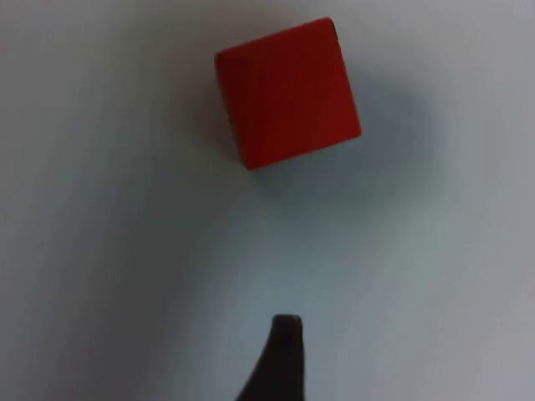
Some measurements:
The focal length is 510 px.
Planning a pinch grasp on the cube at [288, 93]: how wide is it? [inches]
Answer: About 2.0in.
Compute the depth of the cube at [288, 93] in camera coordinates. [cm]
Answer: About 20.7cm.
